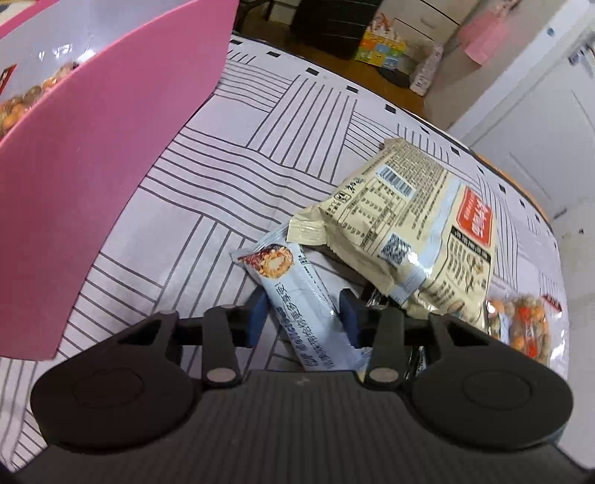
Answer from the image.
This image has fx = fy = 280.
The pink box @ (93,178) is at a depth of 10.9 centimeters.
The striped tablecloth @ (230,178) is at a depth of 19.6 centimeters.
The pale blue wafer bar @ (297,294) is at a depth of 14.5 centimeters.
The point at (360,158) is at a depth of 25.2 centimeters.
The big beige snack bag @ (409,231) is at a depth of 15.6 centimeters.
